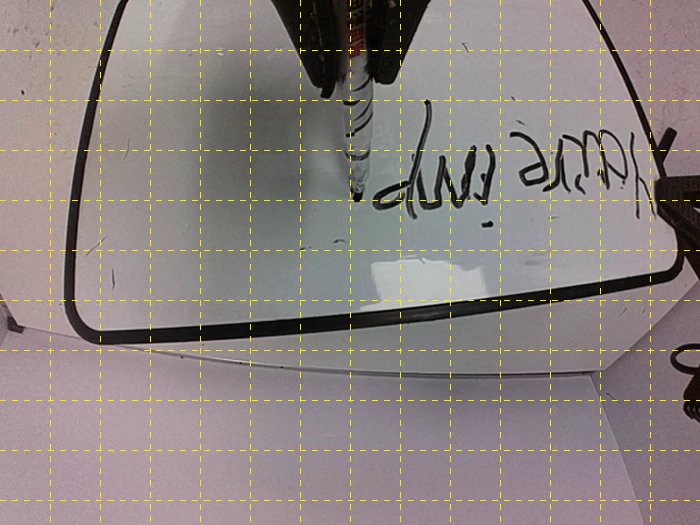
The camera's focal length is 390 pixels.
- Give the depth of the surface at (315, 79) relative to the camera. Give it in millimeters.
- 85 millimetres
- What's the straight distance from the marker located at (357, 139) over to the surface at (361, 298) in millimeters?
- 57 millimetres
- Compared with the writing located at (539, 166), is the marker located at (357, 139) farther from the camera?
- no
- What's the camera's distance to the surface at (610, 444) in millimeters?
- 638 millimetres
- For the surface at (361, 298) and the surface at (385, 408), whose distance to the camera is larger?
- the surface at (385, 408)
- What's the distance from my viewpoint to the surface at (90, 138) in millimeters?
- 148 millimetres
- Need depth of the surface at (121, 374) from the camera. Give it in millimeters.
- 491 millimetres
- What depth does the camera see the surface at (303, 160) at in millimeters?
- 152 millimetres
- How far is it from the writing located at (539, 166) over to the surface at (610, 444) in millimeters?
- 806 millimetres
